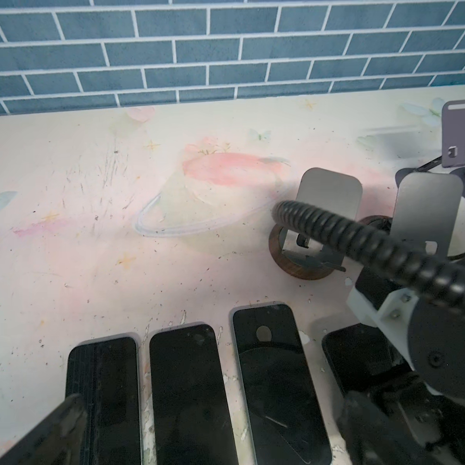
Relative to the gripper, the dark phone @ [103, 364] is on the left.
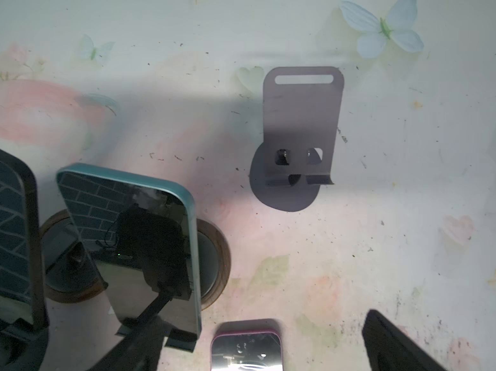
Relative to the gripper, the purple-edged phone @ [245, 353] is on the left.
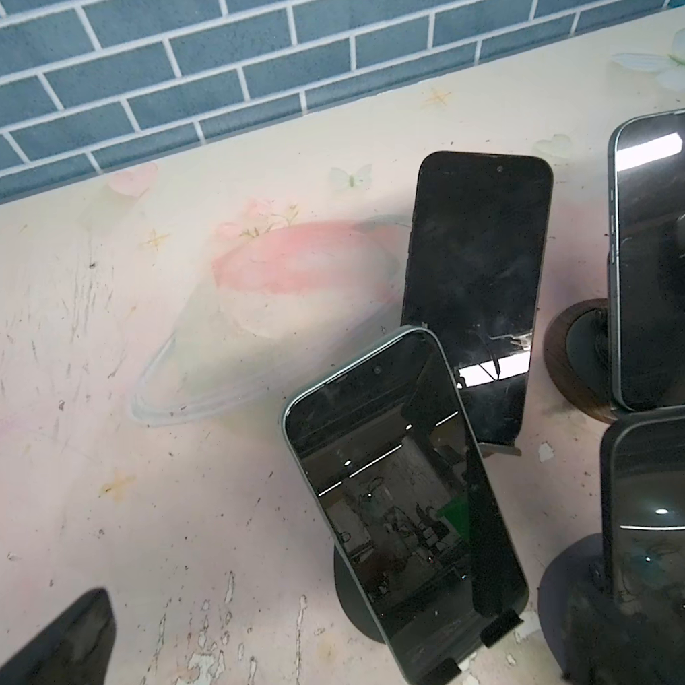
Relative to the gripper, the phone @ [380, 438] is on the right.
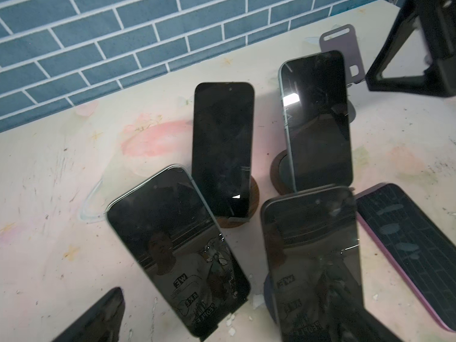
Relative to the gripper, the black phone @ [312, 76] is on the right.
